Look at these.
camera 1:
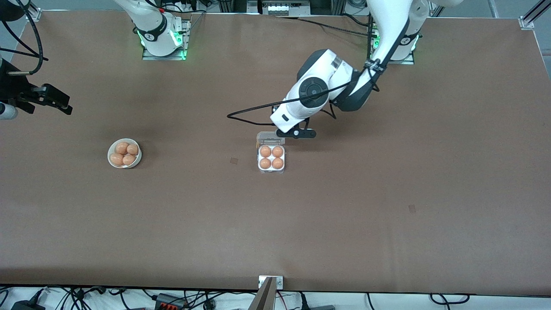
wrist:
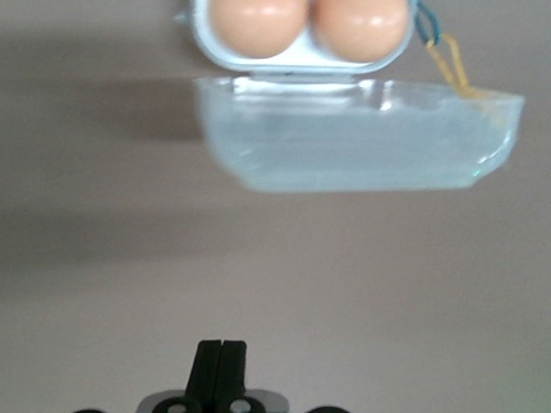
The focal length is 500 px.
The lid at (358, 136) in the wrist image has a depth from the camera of 18.1 centimeters.
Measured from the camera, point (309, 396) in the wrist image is 38.3 centimeters away.
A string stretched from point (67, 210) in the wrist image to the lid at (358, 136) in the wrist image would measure 17.8 centimeters.
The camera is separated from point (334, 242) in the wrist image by 32.3 centimeters.
